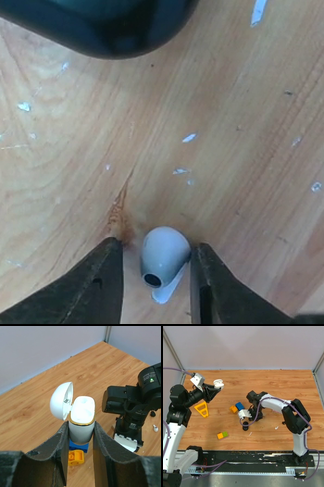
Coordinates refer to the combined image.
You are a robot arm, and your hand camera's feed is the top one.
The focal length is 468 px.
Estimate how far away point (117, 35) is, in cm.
9.4
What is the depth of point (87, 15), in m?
0.091
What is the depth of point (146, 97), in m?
0.123
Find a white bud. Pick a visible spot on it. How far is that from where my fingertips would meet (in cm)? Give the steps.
Where the fingertips would meet: pixel (154, 249), depth ≈ 14.9 cm
White bud: pixel (165, 255), depth ≈ 14.3 cm
Forward = object depth - fingertip depth = 14.3 - 14.9 = -0.6 cm
Right of the fingertips ≈ 0.4 cm
Down from the fingertips ≈ 0.1 cm
Total distance = √(forward² + right² + down²) = √((-0.6)² + 0.4² + 0.1²) = 0.7 cm
